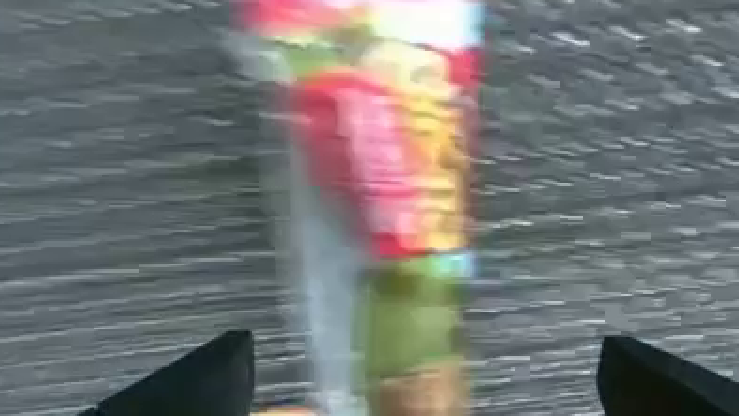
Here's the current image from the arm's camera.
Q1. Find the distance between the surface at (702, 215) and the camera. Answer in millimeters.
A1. 131 millimeters

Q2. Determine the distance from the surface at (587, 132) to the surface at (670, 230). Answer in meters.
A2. 0.032 meters

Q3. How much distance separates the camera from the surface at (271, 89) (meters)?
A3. 0.108 meters

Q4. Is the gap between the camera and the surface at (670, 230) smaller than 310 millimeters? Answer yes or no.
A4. Yes

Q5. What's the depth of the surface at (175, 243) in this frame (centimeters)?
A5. 12.7 centimeters

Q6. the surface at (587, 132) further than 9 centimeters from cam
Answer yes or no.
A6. Yes

